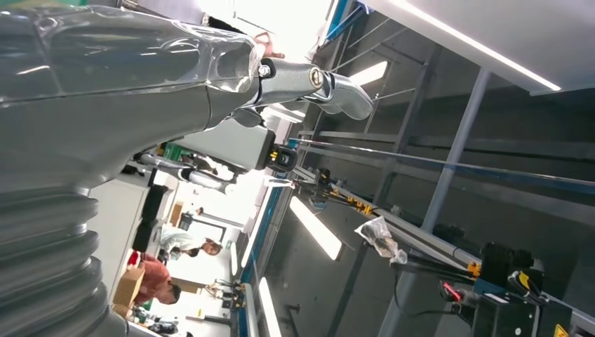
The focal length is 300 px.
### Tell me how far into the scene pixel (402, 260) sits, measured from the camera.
104.1 centimeters

